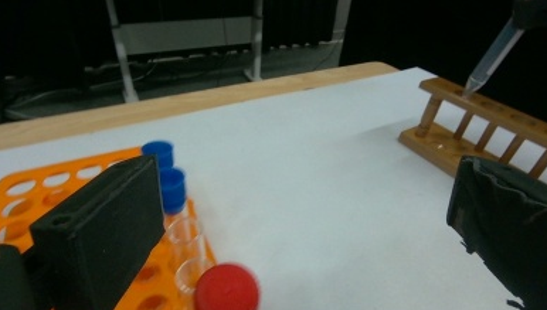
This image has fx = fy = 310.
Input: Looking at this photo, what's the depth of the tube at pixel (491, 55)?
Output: 1 foot
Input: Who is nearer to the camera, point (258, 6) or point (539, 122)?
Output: point (539, 122)
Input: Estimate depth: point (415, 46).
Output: 4 feet
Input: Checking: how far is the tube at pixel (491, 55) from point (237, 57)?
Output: 7 feet
